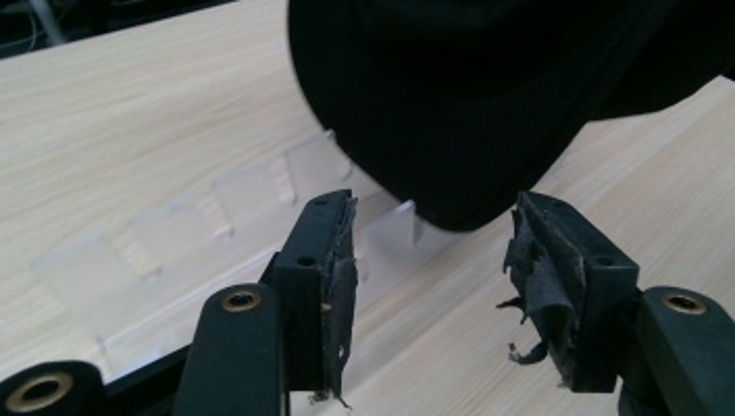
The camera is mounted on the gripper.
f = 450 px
less depth (the surface at [169, 385] vs the surface at [623, 50]) - the surface at [169, 385]
farther from lens, the surface at [659, 252] or the surface at [225, 346] - the surface at [659, 252]
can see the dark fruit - no
